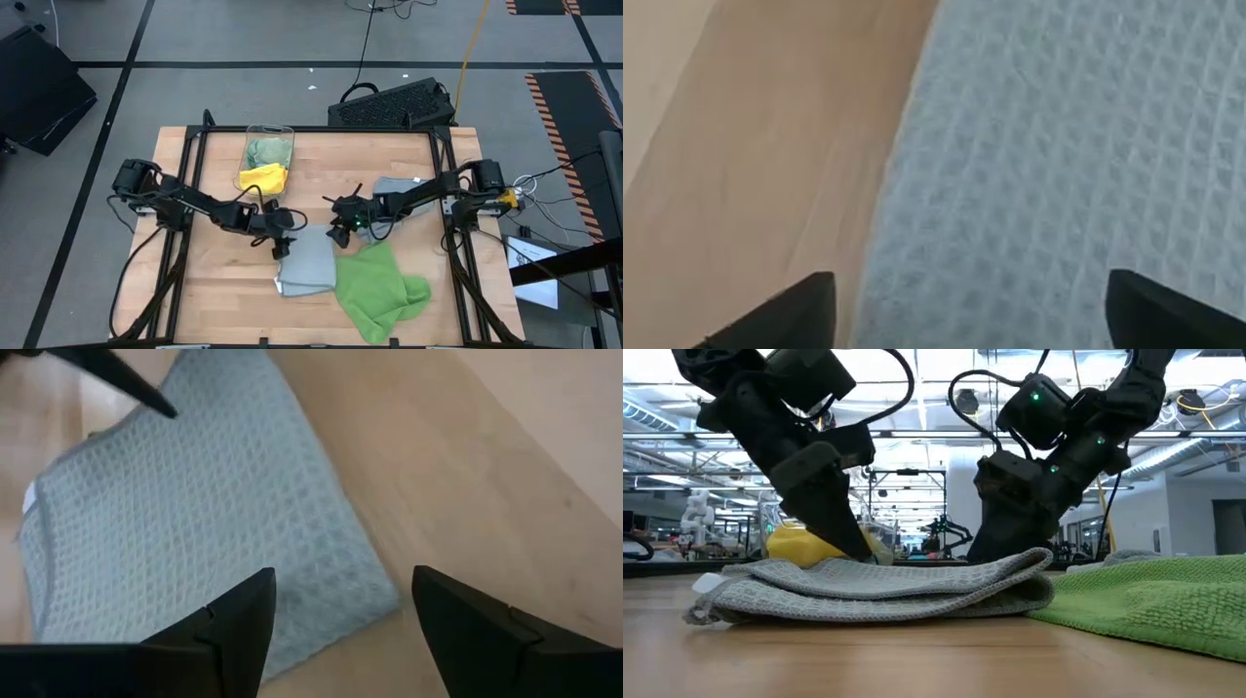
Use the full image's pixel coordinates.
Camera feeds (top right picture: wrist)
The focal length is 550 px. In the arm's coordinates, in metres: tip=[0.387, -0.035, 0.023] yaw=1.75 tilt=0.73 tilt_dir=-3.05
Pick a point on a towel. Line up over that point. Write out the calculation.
Towel: pixel (1142, 115)
Where the gripper would land: (965, 311)
Error right in the picture ≈ 0.048 m
Error up in the picture ≈ 0.051 m
Picture right, in the arm's axes = (cos(yaw), sin(yaw)) = (cos(1.75), sin(1.75)) = (-0.178, 0.984)
Picture up, in the arm's axes = (-sin(yaw), cos(yaw)) = (-0.984, -0.178)
Move = error right * picture right + error up * picture up = 0.048 * (-0.178, 0.984) + 0.051 * (-0.984, -0.178) = (-0.059, 0.038) m
Target = tip + move = (0.387, -0.035) + (-0.059, 0.038) = (0.328, 0.003) m
Length of the move = sqrt((-0.059)^2 + 0.038^2) = 0.070 m
Lined up already (within 0.02 m)? 0.070 >= 0.02, so no
